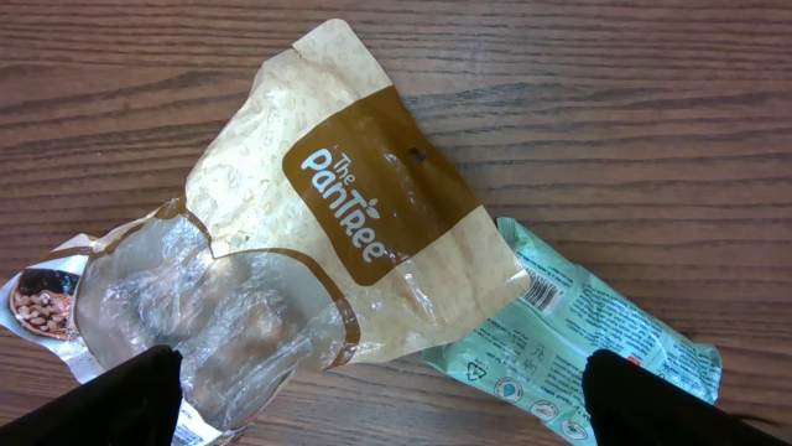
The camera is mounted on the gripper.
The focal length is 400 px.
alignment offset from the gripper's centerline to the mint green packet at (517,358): right by 5.7cm; down by 6.2cm
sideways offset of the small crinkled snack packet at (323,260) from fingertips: left by 2.9cm
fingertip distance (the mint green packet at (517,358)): 10.9cm
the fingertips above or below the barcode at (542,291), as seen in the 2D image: below
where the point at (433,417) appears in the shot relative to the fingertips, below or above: below
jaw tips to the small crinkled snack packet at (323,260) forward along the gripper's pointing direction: 7.6cm
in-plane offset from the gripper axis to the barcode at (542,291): right by 6.7cm; down by 3.3cm
